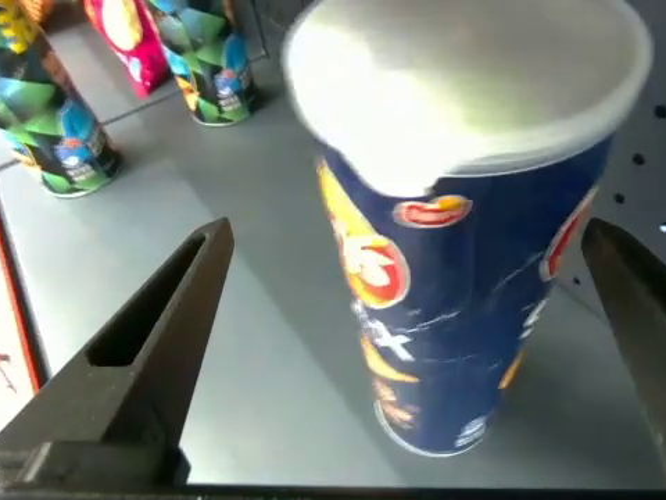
Operator: Let me know the depth of point (171,314). Give it in cm. Answer in a sentence.
Robot: In camera coordinates, point (171,314) has a depth of 9.1 cm.
Operator: Between point (536,228) and point (188,186), what's the distance (cm)? Answer in a sentence.
Robot: The estimated distance from point (188,186) to point (536,228) is 34.7 cm.
Operator: Point (379,334) closer than point (311,200)? (Y/N)
Robot: Y
Operator: Find the distance between point (536,228) and the camera. Give it in cm. Answer in a sentence.
Robot: By my estimate, point (536,228) is 9.5 cm from the camera.
Operator: What is the distance between the camera and point (188,186) (cm)? Answer in a sentence.
Robot: In camera coordinates, point (188,186) has a depth of 39.6 cm.
Operator: How far into the scene is point (233,443), counting from the camera (cm)? Answer in a sentence.
Robot: From where the picture was taken, point (233,443) is about 25.7 cm away.
